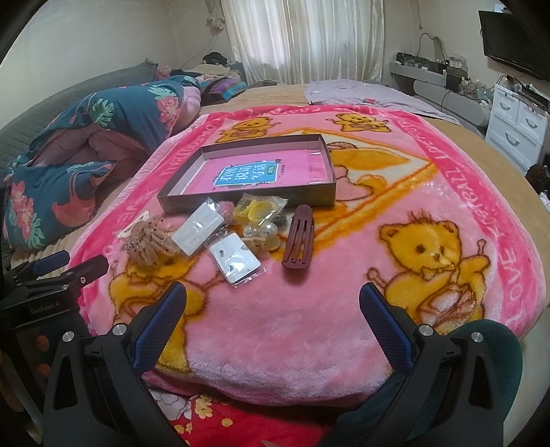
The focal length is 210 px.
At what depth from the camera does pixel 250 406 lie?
8.47 inches

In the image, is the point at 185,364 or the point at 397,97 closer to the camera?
the point at 185,364

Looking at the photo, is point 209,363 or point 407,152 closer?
point 209,363

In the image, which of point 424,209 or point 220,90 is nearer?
point 424,209

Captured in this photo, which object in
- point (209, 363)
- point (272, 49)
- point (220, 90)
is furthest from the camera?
point (272, 49)

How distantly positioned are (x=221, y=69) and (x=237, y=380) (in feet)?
8.841

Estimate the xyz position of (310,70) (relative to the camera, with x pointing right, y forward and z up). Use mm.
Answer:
(470, 2213, 1979)

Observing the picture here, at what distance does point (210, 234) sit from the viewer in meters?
0.274

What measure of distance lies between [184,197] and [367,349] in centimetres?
33.3

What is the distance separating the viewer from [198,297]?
0.224 metres

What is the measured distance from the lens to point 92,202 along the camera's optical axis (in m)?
0.438

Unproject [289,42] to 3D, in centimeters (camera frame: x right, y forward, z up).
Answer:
(19.3, 195.7, 228.2)

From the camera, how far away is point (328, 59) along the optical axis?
6.822ft

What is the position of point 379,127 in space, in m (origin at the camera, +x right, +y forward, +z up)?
(0.331, 0.567, 0.302)

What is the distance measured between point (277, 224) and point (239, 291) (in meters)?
0.107

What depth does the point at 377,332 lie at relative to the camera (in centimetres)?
8.5

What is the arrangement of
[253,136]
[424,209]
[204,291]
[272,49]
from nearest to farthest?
[204,291] < [424,209] < [253,136] < [272,49]

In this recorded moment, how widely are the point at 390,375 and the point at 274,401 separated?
5.27 inches

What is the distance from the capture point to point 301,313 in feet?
0.665

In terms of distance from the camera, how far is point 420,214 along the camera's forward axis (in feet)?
0.897

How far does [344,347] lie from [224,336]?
125 millimetres

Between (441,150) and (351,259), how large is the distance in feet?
1.594

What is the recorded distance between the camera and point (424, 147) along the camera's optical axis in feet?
1.456
